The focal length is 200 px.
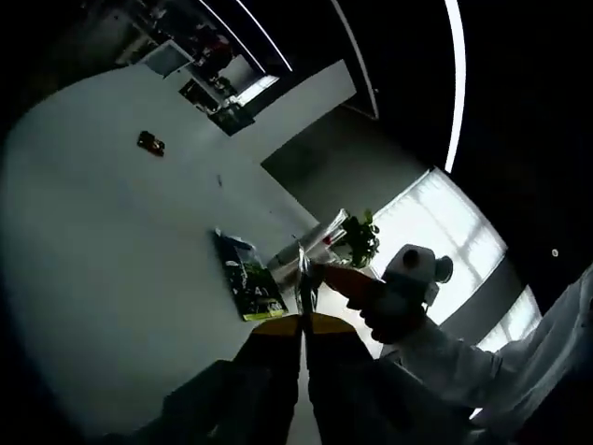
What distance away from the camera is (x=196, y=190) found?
340 millimetres

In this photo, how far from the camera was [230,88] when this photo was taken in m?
2.916

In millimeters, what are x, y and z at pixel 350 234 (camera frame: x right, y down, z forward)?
(314, 67, 1116)

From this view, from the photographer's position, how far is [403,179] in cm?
261.8

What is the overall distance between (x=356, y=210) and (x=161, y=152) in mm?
2718

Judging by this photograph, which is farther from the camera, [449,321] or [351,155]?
[351,155]

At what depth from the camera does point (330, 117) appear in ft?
12.076

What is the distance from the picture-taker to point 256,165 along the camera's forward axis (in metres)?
1.060

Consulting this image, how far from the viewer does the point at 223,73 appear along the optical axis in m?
4.576

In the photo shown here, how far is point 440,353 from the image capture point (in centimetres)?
17.8

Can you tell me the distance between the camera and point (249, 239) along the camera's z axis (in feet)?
1.324

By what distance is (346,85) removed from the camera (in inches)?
100.20

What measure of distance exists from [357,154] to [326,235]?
310.6cm

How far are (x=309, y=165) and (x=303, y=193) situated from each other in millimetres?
563

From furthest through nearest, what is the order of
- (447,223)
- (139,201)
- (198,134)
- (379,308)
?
(447,223) → (198,134) → (139,201) → (379,308)

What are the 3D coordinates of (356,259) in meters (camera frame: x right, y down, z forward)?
(0.360, 0.222, 1.141)

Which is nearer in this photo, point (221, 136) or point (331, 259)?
point (331, 259)

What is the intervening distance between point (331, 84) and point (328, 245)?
9.870 feet

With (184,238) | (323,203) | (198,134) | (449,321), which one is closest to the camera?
(184,238)

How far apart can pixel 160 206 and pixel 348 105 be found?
13.854 ft

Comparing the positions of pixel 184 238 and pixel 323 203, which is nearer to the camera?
pixel 184 238

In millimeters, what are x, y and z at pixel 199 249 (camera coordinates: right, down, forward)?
(-134, 36, 248)
